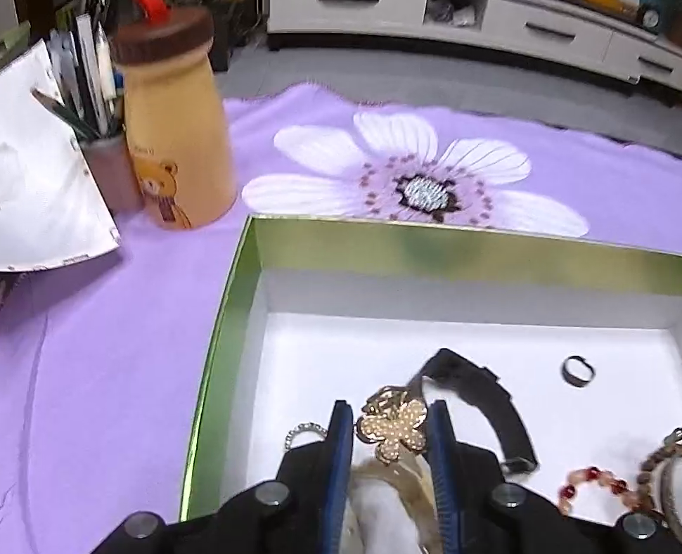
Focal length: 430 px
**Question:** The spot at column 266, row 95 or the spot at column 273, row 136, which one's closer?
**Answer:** the spot at column 273, row 136

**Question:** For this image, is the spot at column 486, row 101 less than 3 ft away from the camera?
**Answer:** no

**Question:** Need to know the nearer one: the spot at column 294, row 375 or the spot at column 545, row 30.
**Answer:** the spot at column 294, row 375

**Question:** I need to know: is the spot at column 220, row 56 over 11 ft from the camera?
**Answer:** no

